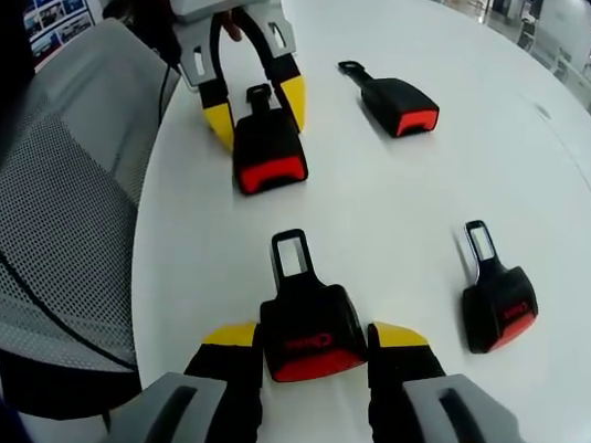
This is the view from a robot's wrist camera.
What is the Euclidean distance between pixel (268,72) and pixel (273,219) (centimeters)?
12.4
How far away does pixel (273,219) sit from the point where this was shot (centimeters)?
16.3
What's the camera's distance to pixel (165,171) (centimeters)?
20.7
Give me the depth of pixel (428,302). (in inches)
4.8
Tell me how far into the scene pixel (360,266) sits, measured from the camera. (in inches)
5.5
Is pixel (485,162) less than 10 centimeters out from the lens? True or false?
False.
